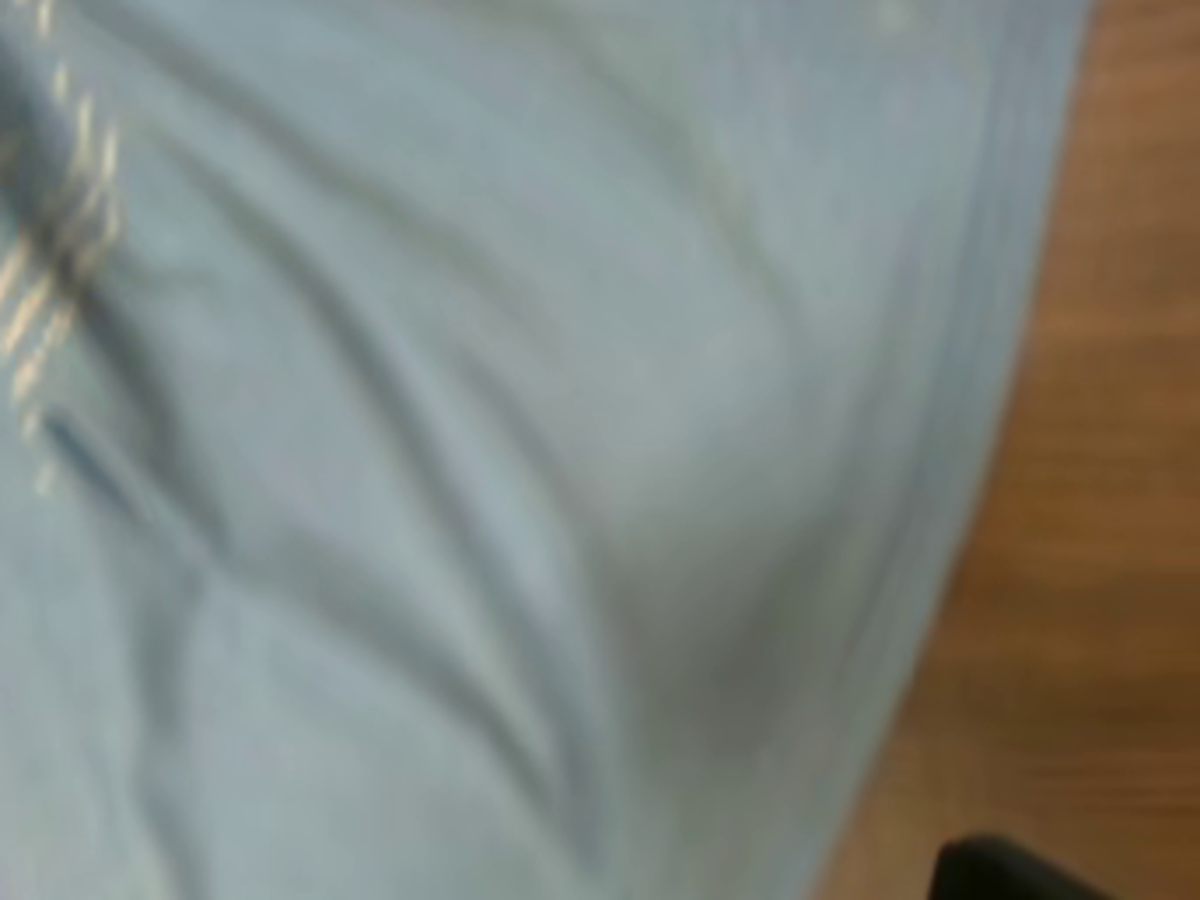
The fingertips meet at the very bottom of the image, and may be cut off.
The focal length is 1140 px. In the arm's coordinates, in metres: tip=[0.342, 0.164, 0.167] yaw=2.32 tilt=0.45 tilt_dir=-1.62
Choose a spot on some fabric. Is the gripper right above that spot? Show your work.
Fabric: at (369, 502)
Where the gripper would land: (707, 547)
Error right in the image ≈ -0.085 m
Error up in the image ≈ 0.007 m
Image right, in the arm's axes = (cos(yaw), sin(yaw)) = (cos(2.32), sin(2.32)) = (-0.681, 0.732)
Image up, in the arm's axes = (-sin(yaw), cos(yaw)) = (-0.732, -0.681)
Move = error right * image right + error up * image up = -0.085 * (-0.681, 0.732) + 0.007 * (-0.732, -0.681) = (0.053, -0.067) m
Target = tip + move = (0.342, 0.164) + (0.053, -0.067) = (0.395, 0.097) m
Distance to move = sqrt(0.053^2 + (-0.067)^2) = 0.085 m
Lined up (within 0.02 m)? 0.085 >= 0.02, so no
